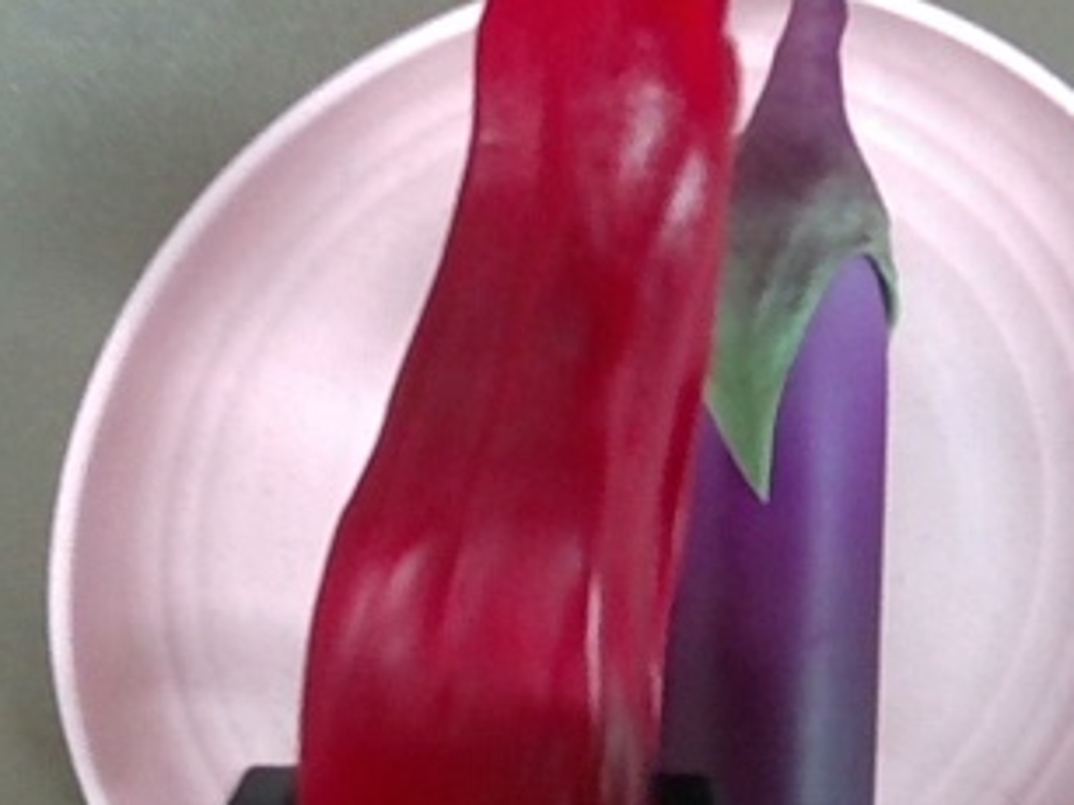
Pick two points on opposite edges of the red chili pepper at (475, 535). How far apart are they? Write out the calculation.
Actual size ~ 3.3 cm
Endpoints: (342, 525), (676, 551)
Size in pixels = sqrt((676 - 342)**2 + (551 - 525)**2) = 335 px
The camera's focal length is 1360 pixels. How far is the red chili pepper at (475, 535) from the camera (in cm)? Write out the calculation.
Distance from the camera = focal length * actual size / size in pixels = 1360 * 3.3 / 335 = 13.4 cm
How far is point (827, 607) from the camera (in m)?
0.194
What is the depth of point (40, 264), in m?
0.216
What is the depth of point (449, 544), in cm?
12.8
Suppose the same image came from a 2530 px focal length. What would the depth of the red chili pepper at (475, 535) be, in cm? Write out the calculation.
Distance from the camera = focal length * actual size / size in pixels = 2530 * 3.3 / 335 = 24.9 cm
